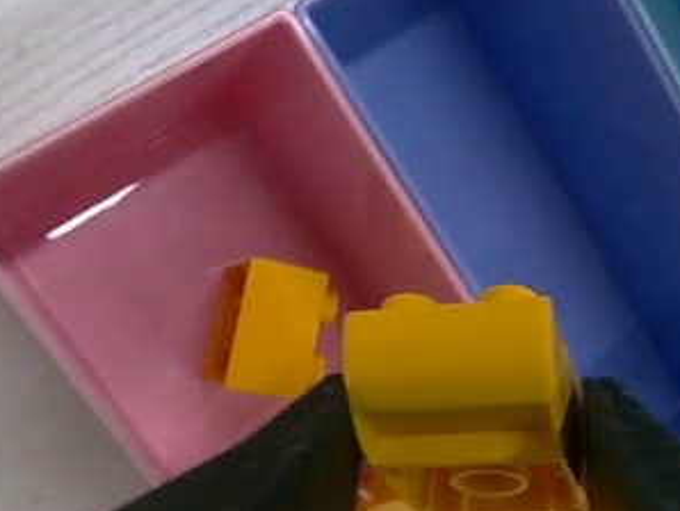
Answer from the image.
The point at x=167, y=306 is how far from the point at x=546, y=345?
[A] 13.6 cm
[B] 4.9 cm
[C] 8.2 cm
A

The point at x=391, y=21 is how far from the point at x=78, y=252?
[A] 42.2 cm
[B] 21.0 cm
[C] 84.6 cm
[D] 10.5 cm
D

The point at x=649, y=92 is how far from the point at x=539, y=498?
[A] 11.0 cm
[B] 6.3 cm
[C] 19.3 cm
A

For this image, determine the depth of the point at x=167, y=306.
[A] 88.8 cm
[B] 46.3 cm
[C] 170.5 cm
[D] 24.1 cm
D

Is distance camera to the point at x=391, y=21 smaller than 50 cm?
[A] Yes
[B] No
A

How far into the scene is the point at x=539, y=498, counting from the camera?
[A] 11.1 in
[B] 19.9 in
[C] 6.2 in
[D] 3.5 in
C

